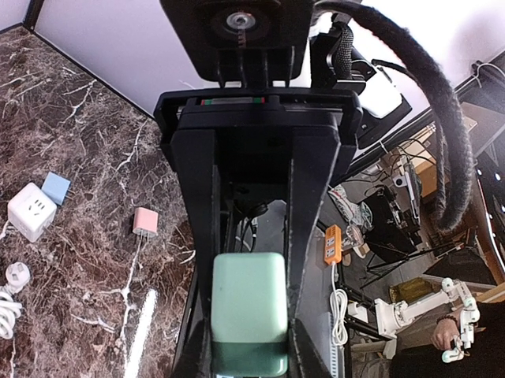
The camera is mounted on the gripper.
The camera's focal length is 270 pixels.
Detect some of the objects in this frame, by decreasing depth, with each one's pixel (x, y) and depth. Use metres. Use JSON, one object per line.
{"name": "black tripod", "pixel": [379, 271], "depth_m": 3.007}
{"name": "white coiled cable", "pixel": [338, 298], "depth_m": 0.738}
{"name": "pink charger", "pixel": [145, 223], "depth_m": 0.454}
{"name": "blue block", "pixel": [55, 187], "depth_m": 0.360}
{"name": "white cube power strip", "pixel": [31, 210], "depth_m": 0.289}

